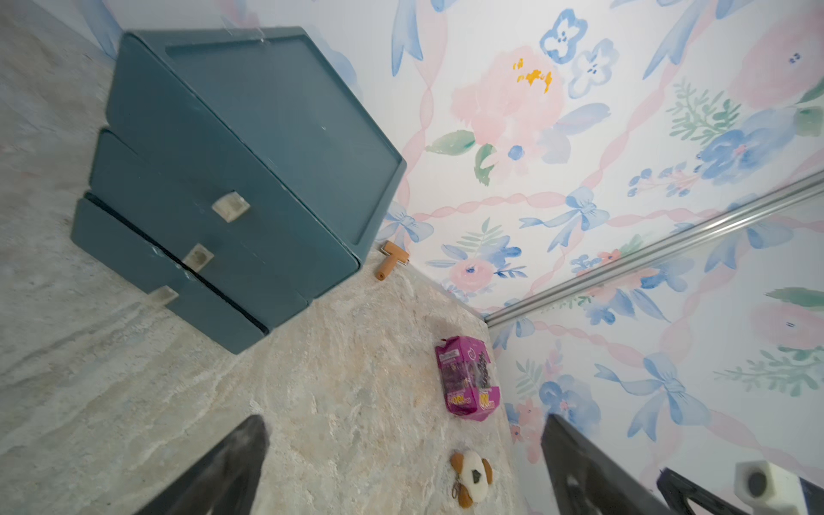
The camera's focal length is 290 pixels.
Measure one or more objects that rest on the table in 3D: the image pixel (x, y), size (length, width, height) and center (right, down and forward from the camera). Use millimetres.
blue drawer cabinet: [244, 157]; [197, 181, 224]; [-165, -54, 310] mm

